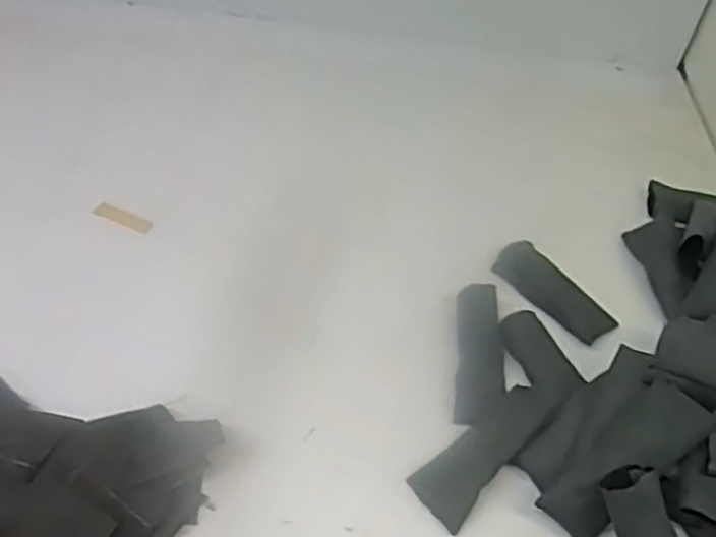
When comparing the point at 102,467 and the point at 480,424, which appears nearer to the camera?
the point at 102,467

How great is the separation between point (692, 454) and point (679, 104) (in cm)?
47.5

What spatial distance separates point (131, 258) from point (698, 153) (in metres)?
0.549

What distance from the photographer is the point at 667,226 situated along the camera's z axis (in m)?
0.596

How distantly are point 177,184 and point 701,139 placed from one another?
1.708ft

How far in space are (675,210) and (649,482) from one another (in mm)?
296

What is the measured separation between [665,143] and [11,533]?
656mm

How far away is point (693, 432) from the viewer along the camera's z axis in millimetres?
416

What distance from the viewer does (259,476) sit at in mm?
447

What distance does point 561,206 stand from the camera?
0.663 m

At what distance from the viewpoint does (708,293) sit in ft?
1.761

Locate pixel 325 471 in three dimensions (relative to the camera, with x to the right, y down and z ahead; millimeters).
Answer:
(-20, 127, 455)

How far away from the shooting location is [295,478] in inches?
17.71

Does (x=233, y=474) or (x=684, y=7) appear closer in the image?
(x=233, y=474)

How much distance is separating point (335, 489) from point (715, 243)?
34.3 cm

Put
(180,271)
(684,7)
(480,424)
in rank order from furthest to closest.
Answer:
(684,7), (180,271), (480,424)

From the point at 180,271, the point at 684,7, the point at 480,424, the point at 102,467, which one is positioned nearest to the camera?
the point at 102,467

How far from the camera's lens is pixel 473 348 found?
517 mm

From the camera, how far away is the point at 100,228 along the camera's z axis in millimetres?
586

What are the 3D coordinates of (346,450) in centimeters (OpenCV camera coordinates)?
(-0.8, 11.7, 46.7)

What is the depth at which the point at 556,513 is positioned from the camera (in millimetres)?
426

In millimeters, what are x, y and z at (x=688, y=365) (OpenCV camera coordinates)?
(194, 57, 426)

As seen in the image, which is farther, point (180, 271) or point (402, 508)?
point (180, 271)
